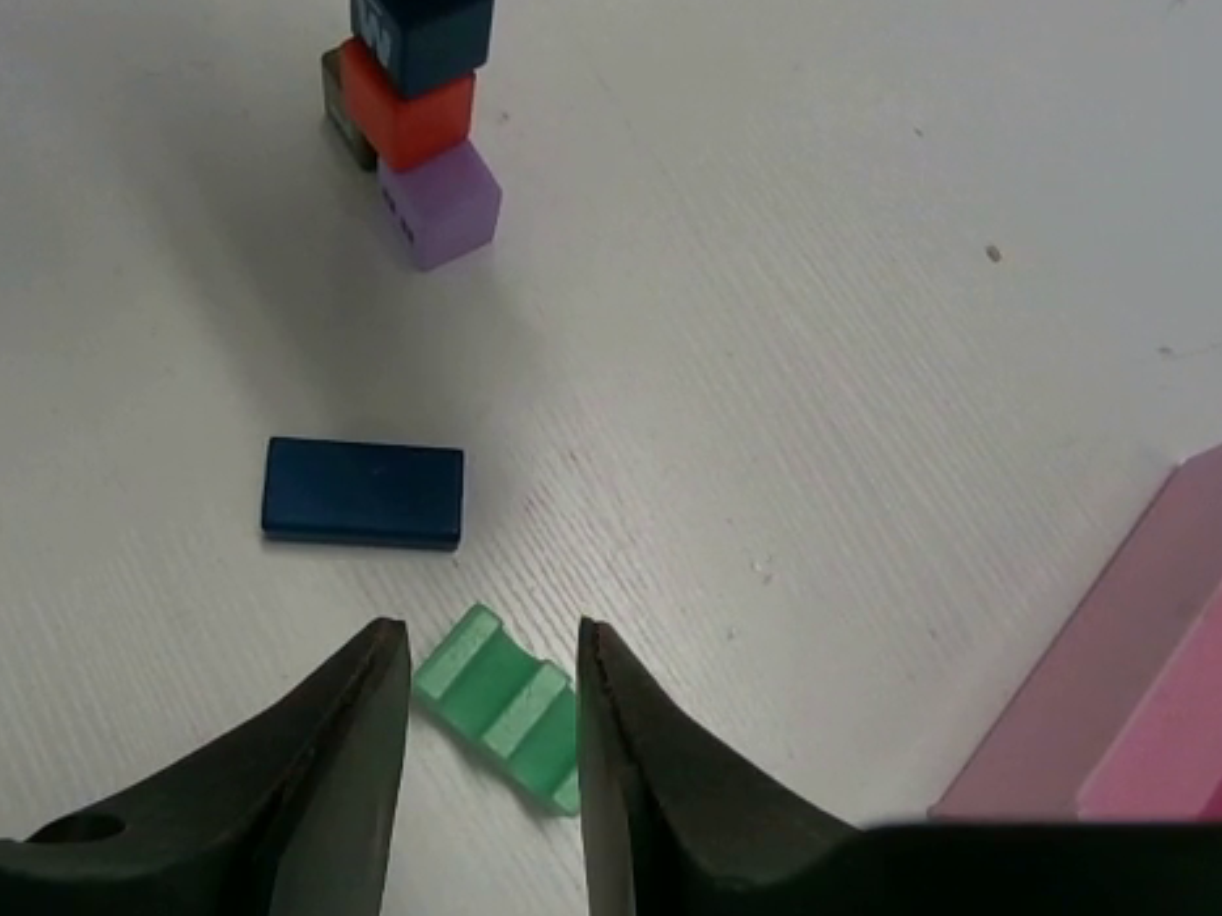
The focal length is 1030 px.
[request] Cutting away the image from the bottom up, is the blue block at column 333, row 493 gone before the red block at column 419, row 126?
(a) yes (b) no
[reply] a
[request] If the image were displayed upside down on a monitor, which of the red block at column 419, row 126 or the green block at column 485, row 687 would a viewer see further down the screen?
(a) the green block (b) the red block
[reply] b
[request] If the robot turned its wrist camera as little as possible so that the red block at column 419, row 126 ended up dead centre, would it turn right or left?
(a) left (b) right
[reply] a
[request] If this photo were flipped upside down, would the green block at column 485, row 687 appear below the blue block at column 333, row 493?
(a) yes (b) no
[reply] b
